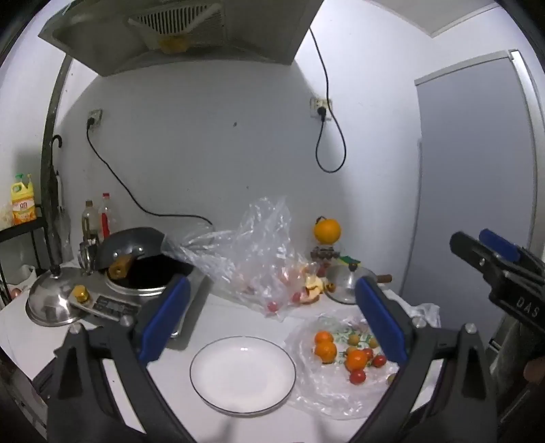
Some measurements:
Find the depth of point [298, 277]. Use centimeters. 55.1 centimeters.
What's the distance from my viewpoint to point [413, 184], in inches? 33.8 inches.
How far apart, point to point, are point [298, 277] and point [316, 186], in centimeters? 39.1 centimeters.
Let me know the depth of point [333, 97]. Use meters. 0.740 meters.
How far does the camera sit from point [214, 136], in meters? 0.713 meters.
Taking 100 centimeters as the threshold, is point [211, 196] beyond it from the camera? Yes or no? No.
